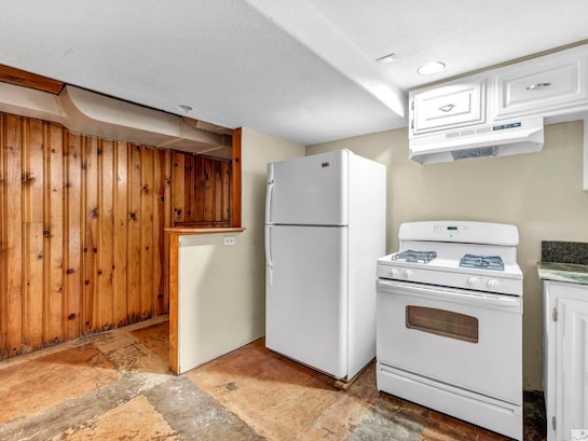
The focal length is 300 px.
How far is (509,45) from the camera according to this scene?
1676 millimetres

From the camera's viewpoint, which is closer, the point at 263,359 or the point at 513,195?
the point at 513,195

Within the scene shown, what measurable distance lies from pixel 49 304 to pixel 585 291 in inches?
153

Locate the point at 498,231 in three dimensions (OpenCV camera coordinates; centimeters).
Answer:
(144, 7, 209)

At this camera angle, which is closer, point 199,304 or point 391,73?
point 391,73

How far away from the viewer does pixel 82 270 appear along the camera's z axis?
114 inches

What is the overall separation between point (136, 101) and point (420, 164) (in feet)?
7.58

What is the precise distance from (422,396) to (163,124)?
301 centimetres

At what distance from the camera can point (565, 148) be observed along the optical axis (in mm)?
1930

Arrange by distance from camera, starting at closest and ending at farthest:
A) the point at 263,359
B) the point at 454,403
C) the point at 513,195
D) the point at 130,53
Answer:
the point at 130,53 < the point at 454,403 < the point at 513,195 < the point at 263,359

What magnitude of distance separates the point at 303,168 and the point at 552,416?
2068mm

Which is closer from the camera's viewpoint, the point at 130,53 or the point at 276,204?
the point at 130,53

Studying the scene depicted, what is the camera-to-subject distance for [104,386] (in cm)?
212

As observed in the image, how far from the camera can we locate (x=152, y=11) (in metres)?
1.18

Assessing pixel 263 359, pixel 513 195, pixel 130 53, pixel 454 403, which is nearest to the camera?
pixel 130 53

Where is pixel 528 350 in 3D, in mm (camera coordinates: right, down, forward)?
(1620, 903, 2071)

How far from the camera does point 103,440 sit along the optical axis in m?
1.63

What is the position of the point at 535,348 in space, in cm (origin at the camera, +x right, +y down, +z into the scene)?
(165, 88, 204)

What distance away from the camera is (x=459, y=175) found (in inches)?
92.2

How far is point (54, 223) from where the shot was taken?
8.84 ft

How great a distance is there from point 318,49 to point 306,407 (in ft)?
6.99

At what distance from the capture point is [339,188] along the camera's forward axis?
7.00 ft

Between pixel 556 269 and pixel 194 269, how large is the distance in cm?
242
